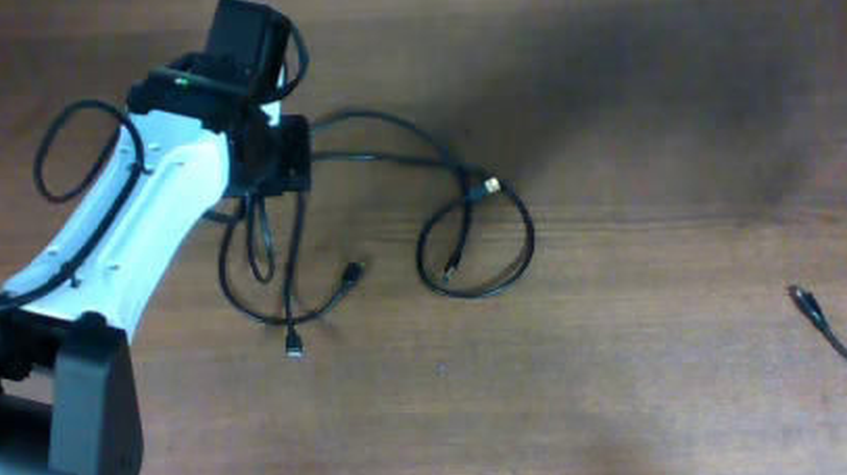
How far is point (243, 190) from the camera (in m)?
0.799
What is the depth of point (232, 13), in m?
0.683
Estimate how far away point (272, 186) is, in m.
0.797
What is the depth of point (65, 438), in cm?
46.6
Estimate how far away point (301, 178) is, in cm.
79.6
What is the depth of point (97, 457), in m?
0.466
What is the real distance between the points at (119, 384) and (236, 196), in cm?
34.9
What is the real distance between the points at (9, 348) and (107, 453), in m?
0.080
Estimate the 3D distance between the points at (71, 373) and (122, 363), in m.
0.025
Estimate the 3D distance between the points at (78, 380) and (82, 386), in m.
0.004
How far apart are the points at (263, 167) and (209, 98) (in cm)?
13.9
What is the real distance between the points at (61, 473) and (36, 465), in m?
0.018
